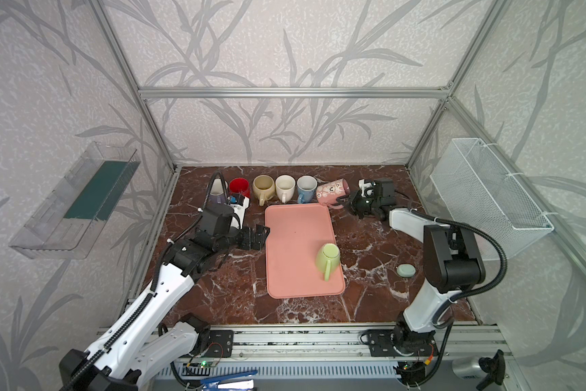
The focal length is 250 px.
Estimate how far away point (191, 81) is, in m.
0.953
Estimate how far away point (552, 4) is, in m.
0.625
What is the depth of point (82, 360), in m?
0.380
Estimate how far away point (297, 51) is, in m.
0.875
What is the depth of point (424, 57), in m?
0.892
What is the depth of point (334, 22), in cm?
80.7
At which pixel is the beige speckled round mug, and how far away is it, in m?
(262, 185), 1.106 m
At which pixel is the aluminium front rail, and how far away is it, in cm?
(309, 351), 74.4 cm
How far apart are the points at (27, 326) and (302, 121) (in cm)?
105.0
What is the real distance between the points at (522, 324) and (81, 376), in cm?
104.7
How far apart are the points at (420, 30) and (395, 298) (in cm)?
89.7
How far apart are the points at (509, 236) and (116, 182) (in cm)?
102.3
